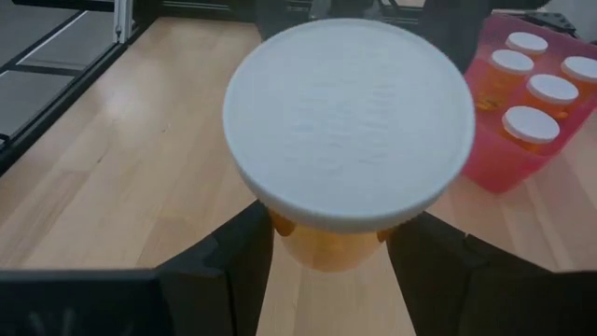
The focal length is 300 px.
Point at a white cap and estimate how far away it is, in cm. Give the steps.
Position in the image: (349, 112)
Edges: (224, 125), (474, 125)
Size in the image = 474 − 224 = 250 px
Physical size ≈ 4.4 cm
Depth = focal length × physical size / size in the image = 300 × 4.4 / 250 = 5.3 cm
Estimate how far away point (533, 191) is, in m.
0.318
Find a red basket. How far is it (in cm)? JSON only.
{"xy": [500, 164], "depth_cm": 28.6}
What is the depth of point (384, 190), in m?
0.048
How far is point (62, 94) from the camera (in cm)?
40.0
